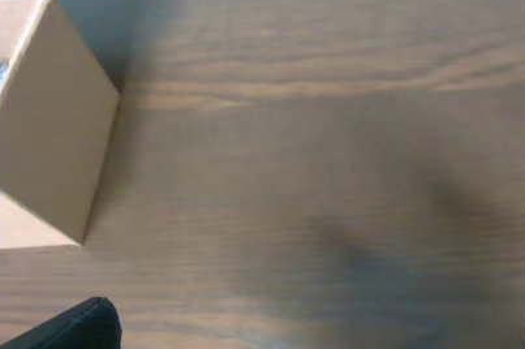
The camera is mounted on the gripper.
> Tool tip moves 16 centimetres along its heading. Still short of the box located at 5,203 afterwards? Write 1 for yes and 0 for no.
0
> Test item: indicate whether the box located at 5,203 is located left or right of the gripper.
left
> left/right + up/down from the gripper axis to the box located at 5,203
left 17.1 centimetres, then down 3.6 centimetres
